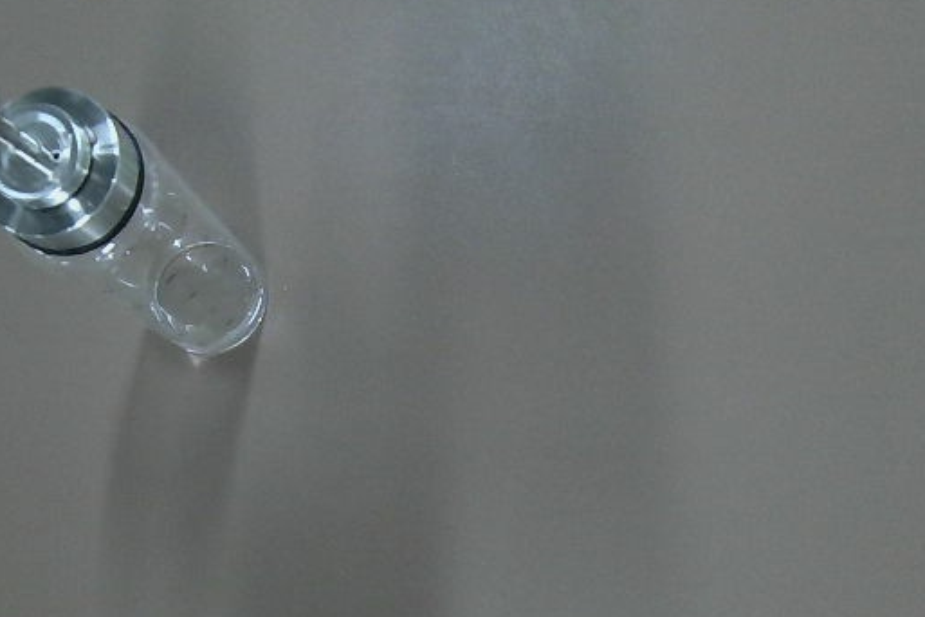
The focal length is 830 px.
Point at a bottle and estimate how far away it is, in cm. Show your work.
Location: (89, 197)
Endpoints: (34, 258), (151, 145)
Span in pixels = sqrt((151 - 34)^2 + (258 - 145)^2) = 163 px
Real span ≈ 5.6 cm
Distance from the camera = focal length * real span / span in pixels = 830 * 5.6 / 163 = 28.5 cm
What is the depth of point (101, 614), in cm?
41.4
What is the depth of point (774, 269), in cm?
40.7
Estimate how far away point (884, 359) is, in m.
0.397
